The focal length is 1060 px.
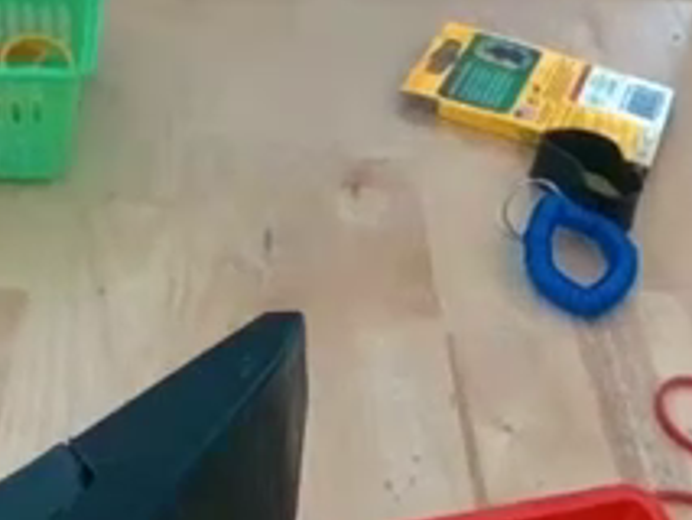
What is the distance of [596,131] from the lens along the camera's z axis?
0.45m

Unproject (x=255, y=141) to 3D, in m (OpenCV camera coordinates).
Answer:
(-0.037, -0.050, 0.438)

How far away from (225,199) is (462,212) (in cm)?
9.3

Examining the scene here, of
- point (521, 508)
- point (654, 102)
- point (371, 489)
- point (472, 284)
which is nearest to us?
point (521, 508)

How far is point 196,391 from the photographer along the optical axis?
0.287 feet

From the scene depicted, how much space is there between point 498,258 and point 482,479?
0.335ft

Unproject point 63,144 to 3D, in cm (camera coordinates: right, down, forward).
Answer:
(-10.2, -4.3, 39.2)

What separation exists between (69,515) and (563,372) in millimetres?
306

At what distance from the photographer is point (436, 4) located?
539 mm

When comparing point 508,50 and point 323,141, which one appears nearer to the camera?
point 323,141

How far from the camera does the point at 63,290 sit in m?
0.37

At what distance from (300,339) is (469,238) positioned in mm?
308

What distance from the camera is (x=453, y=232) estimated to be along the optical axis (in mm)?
408

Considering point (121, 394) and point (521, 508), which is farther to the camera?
point (121, 394)

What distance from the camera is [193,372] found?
9.2 centimetres

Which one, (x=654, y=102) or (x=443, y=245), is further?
(x=654, y=102)

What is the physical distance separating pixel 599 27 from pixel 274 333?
48.1 centimetres

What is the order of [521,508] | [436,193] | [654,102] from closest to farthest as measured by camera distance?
[521,508]
[436,193]
[654,102]

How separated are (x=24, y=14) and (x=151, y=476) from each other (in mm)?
417

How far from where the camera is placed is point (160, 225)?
15.56 inches

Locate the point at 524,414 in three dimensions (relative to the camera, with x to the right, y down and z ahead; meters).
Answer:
(0.059, 0.050, 0.345)

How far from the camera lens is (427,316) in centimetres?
37.3

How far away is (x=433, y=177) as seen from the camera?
43.3 centimetres
